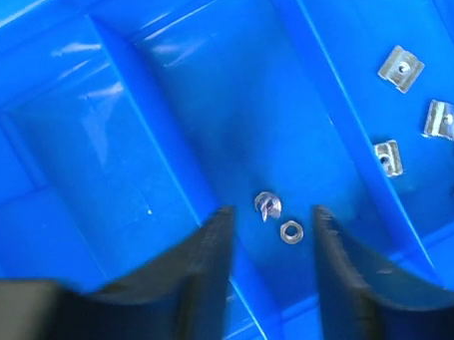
### Judging by the picture, is the gripper right of the blue tray at x=183, y=70 or left of it? Return JSON.
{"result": "right"}

### Which side is the blue tray at x=183, y=70 on compared to the small square nut at x=402, y=67 in the image, right or left? Return JSON.
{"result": "left"}

### Will moving the gripper forward by 22 cm undershoot the small square nut at x=402, y=67 at the fingertips? Return JSON.
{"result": false}

